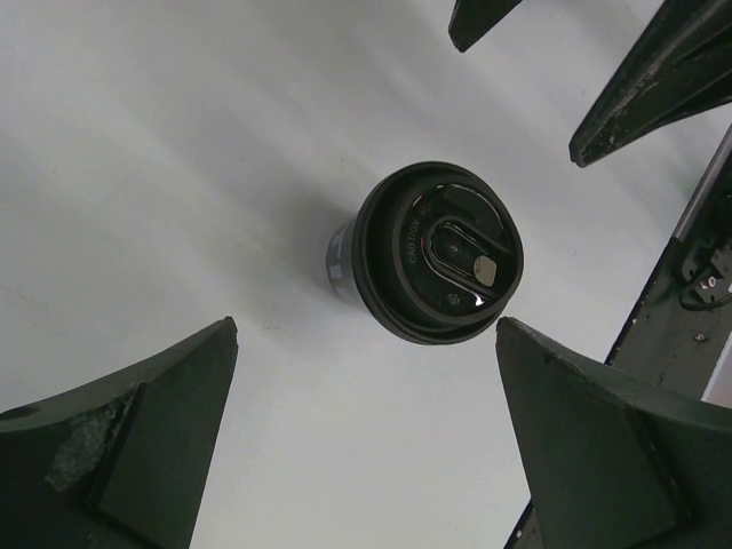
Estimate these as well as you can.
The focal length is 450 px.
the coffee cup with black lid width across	8.2 cm
